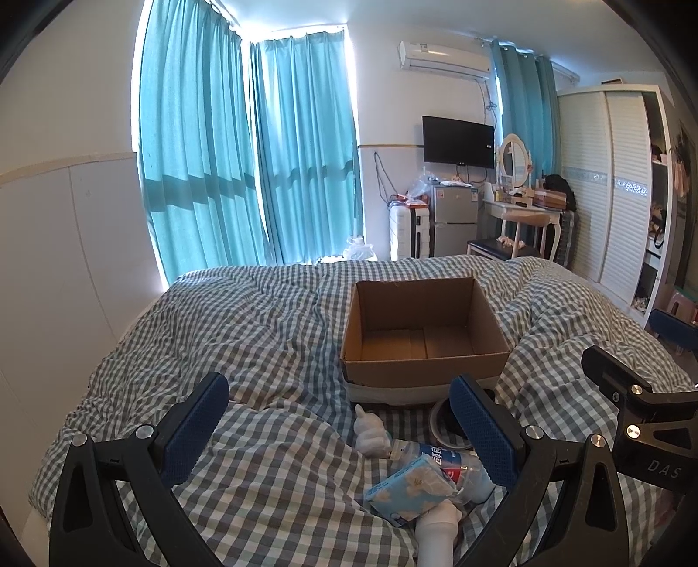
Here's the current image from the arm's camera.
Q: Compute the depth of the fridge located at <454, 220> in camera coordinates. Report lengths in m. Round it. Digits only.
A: 2.0
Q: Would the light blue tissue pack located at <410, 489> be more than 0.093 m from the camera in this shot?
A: yes
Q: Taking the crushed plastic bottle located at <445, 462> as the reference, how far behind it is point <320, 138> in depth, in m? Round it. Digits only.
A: 1.9
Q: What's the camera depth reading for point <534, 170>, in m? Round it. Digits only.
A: 2.0
